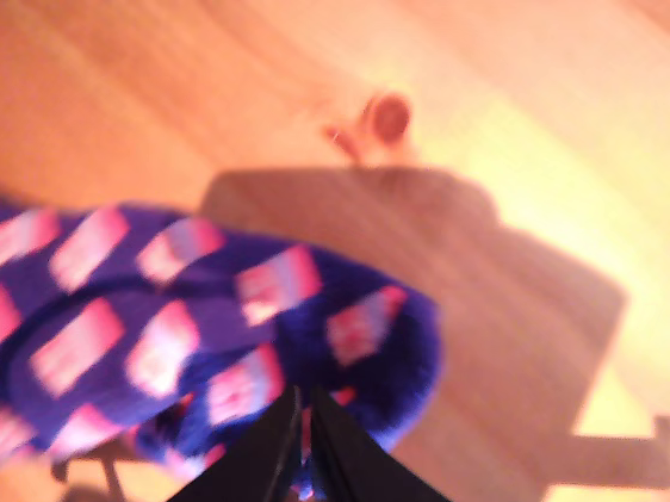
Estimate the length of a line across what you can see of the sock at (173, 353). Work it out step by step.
True size ≈ 7.1 cm
Edges: (173, 211), (173, 469)
Apparent size = 469 - 211 = 258 px
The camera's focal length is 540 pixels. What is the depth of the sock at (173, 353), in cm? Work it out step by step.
Depth = focal length * true size / apparent size = 540 * 7.1 / 258 = 14.9 cm
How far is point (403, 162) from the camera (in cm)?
17.3
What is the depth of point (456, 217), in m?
0.169
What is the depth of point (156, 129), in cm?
18.6
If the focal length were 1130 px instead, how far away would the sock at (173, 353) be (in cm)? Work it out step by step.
Depth = focal length * true size / apparent size = 1130 * 7.1 / 258 = 31.1 cm
